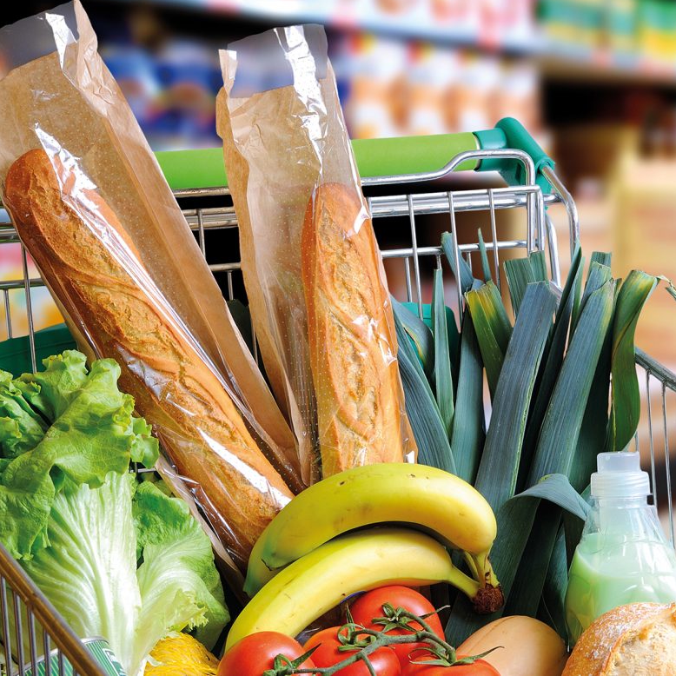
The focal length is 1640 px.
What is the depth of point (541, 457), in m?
1.292
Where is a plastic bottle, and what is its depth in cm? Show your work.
Position in the image: (620, 547)
Endpoints: (573, 645), (629, 453)
Apparent size = √((629 - 573)² + (645 - 453)²) = 200 px
Actual size ≈ 14.2 cm
Depth = focal length × actual size / apparent size = 1640 × 14.2 / 200 = 116.4 cm
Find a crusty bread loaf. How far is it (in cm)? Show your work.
Position in the image: (143, 347)
Endpoints: (22, 156), (261, 529)
Apparent size = √((261 - 22)² + (529 - 156)²) = 443 px
Actual size ≈ 33.4 cm
Depth = focal length × actual size / apparent size = 1640 × 33.4 / 443 = 123.6 cm
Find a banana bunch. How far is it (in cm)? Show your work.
Position in the image: (363, 552)
Endpoints: (246, 579), (490, 509)
Apparent size = √((490 - 246)² + (579 - 509)²) = 254 px
Actual size ≈ 18.2 cm
Depth = focal length × actual size / apparent size = 1640 × 18.2 / 254 = 117.5 cm
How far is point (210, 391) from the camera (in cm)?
124.9
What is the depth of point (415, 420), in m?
1.311
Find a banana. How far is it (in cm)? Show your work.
Position in the image: (350, 578)
Endpoints: (230, 627), (447, 555)
Apparent size = √((447 - 230)² + (627 - 555)²) = 229 px
Actual size ≈ 16.3 cm
Depth = focal length × actual size / apparent size = 1640 × 16.3 / 229 = 116.7 cm
